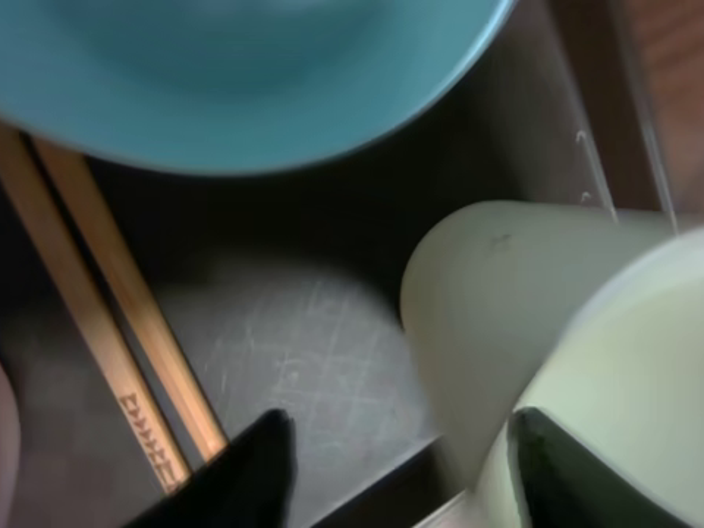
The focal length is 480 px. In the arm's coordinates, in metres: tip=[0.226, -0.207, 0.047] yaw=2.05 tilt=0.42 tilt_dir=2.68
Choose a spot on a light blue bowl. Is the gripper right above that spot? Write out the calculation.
Light blue bowl: at (200, 87)
Spot straight below the gripper: (334, 339)
Gap right in the image: about -0.033 m
Gap up in the image: about 0.070 m
Image right, in the arm's axes = (cos(yaw), sin(yaw)) = (cos(2.05), sin(2.05)) = (-0.461, 0.887)
Image up, in the arm's axes = (-sin(yaw), cos(yaw)) = (-0.887, -0.461)
Move = gap right * image right + gap up * image up = -0.033 * (-0.461, 0.887) + 0.070 * (-0.887, -0.461) = (-0.047, -0.062) m
Goal = tip + move = (0.226, -0.207) + (-0.047, -0.062) = (0.179, -0.269) m
Length of the move = sqrt((-0.047)^2 + (-0.062)^2) = 0.078 m
Lined up (within 0.02 m)? 0.078 >= 0.02, so no
